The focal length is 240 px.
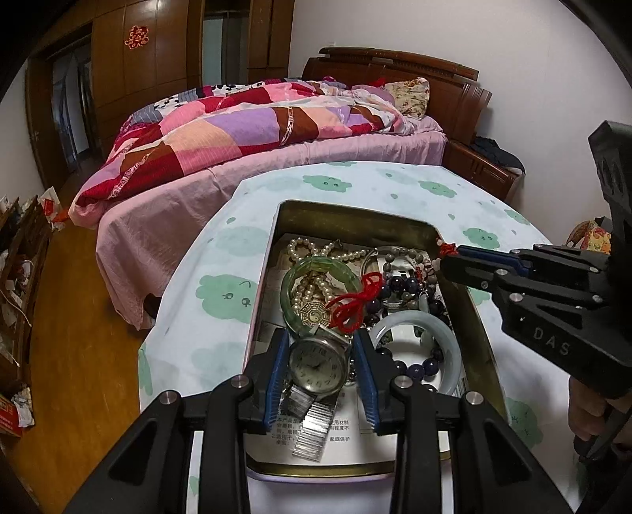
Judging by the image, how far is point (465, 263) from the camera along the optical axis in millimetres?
131

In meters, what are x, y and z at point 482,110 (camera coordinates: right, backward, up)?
(1.155, -1.125, 1.143)

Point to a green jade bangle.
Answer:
(316, 267)

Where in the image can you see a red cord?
(356, 305)

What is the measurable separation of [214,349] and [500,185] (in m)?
1.66

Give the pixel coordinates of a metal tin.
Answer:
(480, 316)

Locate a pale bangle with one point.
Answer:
[439,328]

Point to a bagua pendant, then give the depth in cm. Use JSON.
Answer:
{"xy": [313, 315], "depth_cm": 17.2}

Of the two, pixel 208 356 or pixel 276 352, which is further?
pixel 208 356

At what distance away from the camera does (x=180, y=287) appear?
0.20 meters

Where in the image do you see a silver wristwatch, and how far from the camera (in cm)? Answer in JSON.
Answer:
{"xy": [316, 366], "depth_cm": 11.9}

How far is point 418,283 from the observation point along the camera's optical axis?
0.609 ft

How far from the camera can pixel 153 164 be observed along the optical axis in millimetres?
554

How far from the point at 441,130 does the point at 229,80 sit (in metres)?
2.98

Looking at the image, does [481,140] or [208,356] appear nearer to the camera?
[208,356]

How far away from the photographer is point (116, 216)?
50.2 centimetres

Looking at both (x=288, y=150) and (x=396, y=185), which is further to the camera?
(x=288, y=150)

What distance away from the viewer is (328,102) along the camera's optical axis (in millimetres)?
1039

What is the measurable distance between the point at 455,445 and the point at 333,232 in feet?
0.65

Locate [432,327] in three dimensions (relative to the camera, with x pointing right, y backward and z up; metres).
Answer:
(0.077, -0.150, -0.037)

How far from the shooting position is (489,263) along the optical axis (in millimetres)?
119

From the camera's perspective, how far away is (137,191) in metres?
0.54

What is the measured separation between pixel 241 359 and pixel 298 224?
5.09 inches
